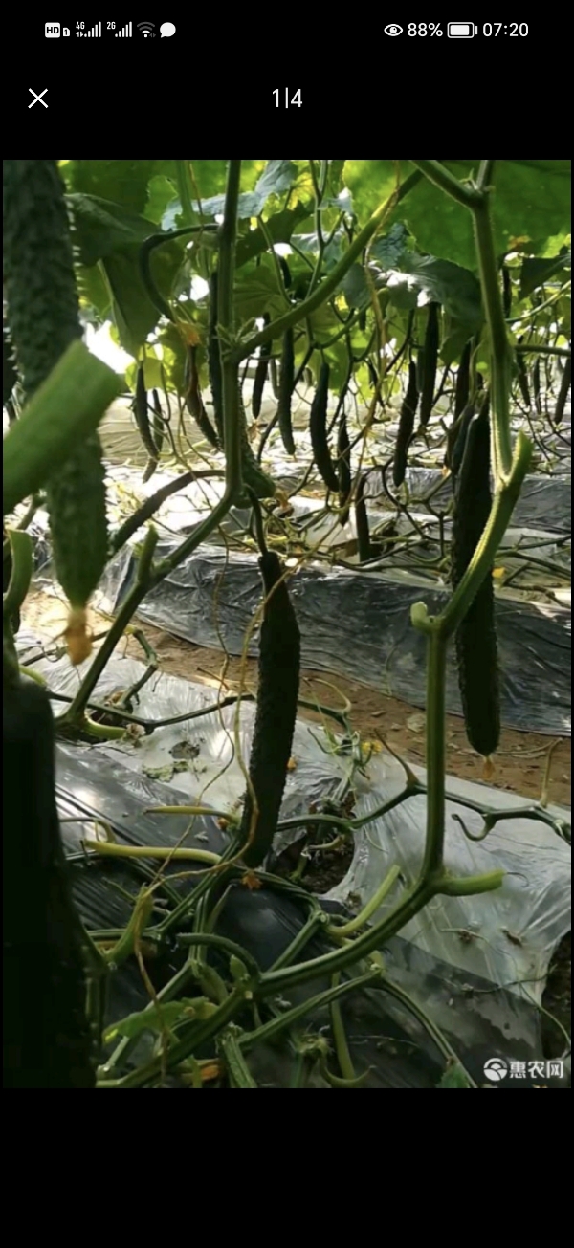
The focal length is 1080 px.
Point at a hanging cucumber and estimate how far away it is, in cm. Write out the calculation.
Position in the image: (482, 605)
Endpoints: (479, 753), (482, 405)
Span in pixels = √((482 - 479)² + (753 - 405)²) = 348 px
Real span ≈ 30.0 cm
Depth = focal length × real span / span in pixels = 1080 × 30.0 / 348 = 93.1 cm
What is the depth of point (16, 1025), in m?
0.526
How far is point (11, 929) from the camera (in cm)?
50.9
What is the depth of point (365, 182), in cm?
88.1
